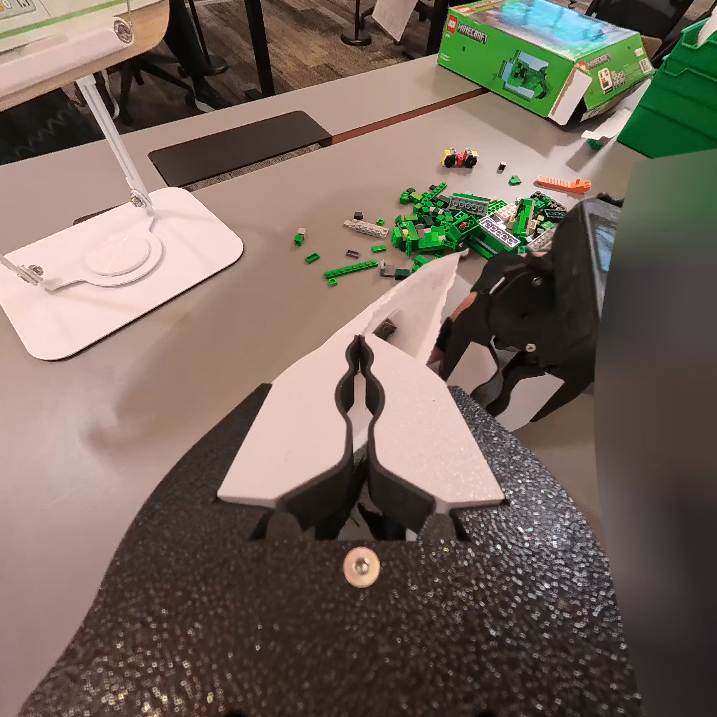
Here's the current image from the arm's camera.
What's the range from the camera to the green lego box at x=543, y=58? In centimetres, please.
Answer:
approx. 48.7 centimetres
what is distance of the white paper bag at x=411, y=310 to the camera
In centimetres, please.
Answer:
approx. 16.5 centimetres
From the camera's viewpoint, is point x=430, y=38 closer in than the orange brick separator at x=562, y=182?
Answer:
no
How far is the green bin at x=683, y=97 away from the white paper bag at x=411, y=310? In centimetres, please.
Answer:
approx. 60.5 centimetres
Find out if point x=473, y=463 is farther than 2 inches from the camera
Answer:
yes
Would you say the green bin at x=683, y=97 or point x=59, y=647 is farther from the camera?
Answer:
the green bin at x=683, y=97
